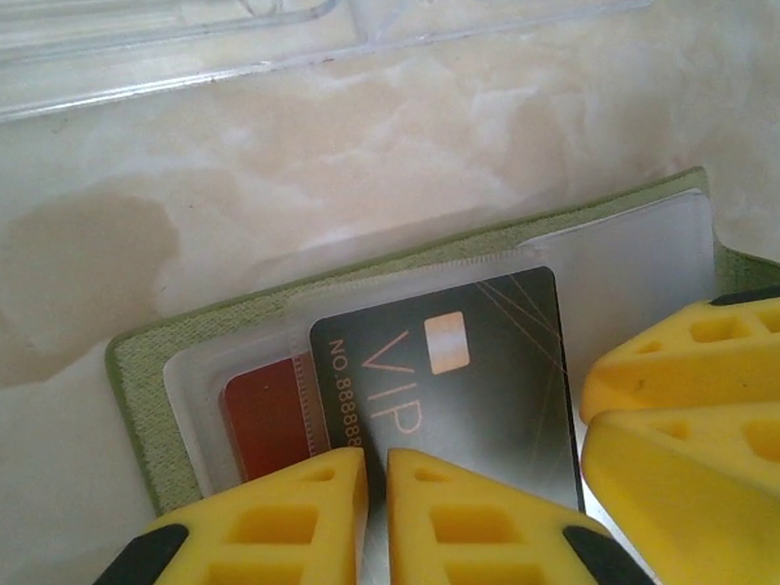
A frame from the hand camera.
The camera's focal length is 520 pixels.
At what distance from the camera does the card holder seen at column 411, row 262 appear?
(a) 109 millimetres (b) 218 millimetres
a
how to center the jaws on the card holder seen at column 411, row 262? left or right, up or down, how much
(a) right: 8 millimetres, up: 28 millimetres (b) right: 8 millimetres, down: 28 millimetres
a
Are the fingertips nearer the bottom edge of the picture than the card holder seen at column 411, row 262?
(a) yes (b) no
a
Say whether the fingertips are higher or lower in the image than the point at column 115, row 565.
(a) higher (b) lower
a
